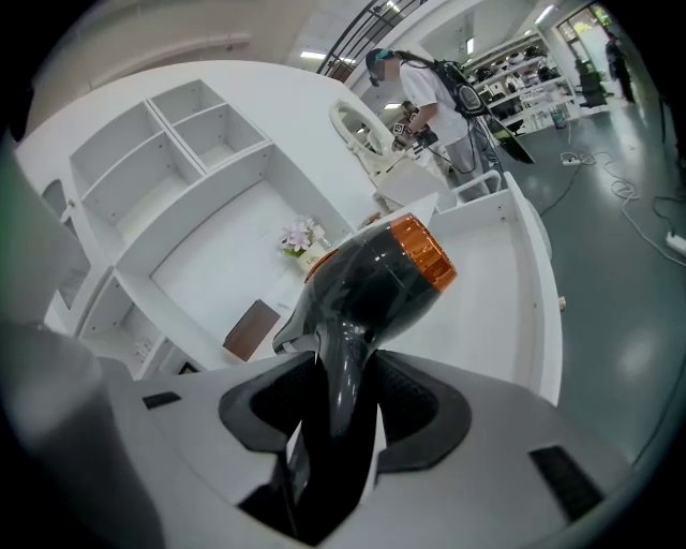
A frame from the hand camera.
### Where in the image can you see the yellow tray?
not in frame

